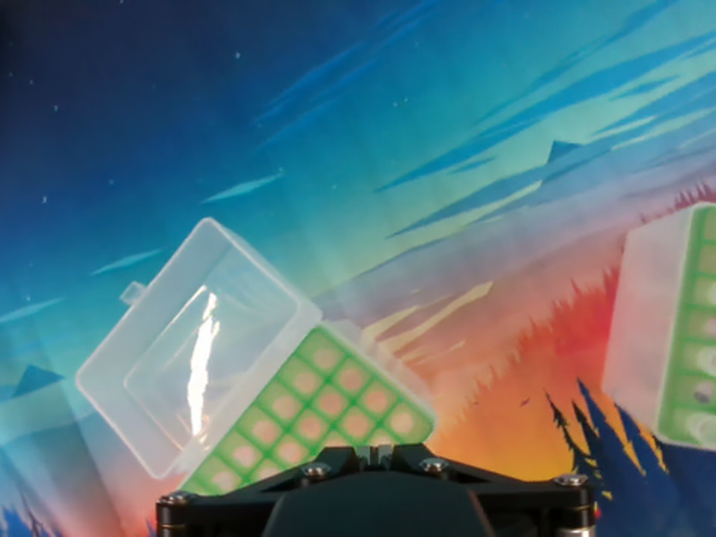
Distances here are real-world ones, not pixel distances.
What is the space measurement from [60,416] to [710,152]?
1.661 feet

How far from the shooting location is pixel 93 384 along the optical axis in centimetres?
41.7

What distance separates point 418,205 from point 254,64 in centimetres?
15.9

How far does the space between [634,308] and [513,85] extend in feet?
0.59

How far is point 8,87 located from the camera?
517mm

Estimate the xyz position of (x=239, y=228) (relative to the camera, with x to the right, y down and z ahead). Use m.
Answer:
(-0.087, -0.029, 0.500)

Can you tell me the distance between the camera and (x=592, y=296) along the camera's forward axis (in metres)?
0.47

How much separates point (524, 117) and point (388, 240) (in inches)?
5.17

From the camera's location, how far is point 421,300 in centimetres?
48.6

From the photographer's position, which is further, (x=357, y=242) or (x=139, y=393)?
(x=357, y=242)

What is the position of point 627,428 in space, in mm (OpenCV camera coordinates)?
(190, 113, 470)

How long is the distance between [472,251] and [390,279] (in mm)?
63

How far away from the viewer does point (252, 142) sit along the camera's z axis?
0.50 meters

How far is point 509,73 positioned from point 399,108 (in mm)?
82

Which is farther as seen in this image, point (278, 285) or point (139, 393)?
point (278, 285)

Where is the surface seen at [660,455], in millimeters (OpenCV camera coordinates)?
(213, 132, 467)

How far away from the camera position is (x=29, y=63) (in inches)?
20.33

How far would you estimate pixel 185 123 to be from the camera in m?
0.51

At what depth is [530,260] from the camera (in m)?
0.48

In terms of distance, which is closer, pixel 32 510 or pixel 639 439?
pixel 639 439

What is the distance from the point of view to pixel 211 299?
0.47 metres
